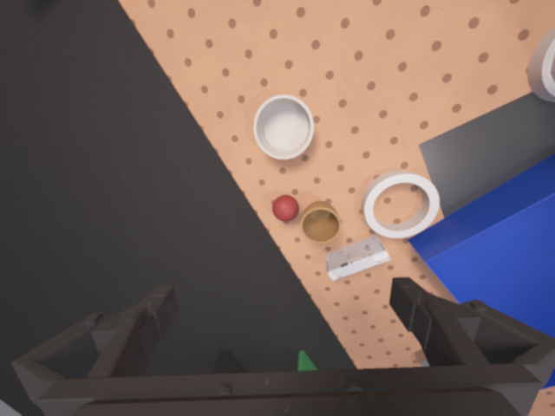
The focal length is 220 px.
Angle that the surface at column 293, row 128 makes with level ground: 0°
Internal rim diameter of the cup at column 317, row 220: 5.1 cm
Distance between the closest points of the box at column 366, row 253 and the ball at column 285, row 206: 9.6 cm
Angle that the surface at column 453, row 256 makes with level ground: 0°
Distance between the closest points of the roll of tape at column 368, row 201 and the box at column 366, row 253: 1.0 cm
